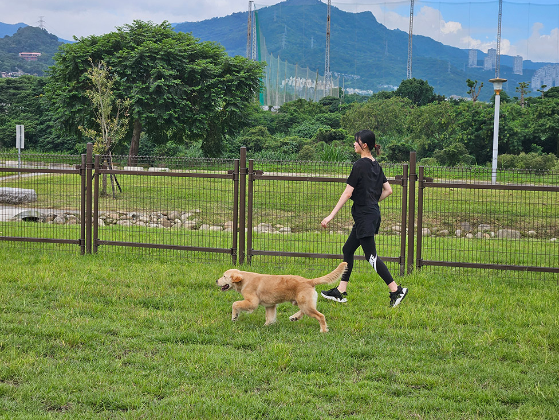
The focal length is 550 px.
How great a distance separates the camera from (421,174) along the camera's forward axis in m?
8.63

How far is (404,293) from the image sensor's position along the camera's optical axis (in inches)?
271

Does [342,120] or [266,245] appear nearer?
[266,245]

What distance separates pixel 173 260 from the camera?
31.3 feet

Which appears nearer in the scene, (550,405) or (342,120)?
(550,405)

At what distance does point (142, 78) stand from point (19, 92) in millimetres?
28726

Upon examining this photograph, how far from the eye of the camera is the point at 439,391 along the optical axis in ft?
14.5

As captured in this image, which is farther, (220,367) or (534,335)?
(534,335)

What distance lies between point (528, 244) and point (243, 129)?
3035 cm

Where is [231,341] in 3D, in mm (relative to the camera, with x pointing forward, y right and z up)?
(5559, -485, -1327)

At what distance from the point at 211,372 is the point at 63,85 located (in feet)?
96.3

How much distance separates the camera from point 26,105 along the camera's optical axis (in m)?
50.3

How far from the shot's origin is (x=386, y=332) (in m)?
5.90

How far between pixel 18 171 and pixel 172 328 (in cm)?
589

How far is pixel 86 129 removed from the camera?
2367 cm

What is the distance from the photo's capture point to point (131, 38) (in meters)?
30.9

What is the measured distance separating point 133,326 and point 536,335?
4.29 m

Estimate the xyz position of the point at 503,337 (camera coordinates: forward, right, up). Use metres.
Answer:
(5.83, 2.38, -1.34)

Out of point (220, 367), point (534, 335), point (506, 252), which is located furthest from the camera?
point (506, 252)

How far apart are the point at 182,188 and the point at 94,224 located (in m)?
1.74

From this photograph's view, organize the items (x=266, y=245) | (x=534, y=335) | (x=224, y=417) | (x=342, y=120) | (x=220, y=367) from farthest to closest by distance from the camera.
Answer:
(x=342, y=120) > (x=266, y=245) > (x=534, y=335) > (x=220, y=367) > (x=224, y=417)

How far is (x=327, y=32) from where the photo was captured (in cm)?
6824

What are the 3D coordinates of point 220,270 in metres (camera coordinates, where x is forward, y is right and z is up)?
(8.71, -0.93, -0.96)
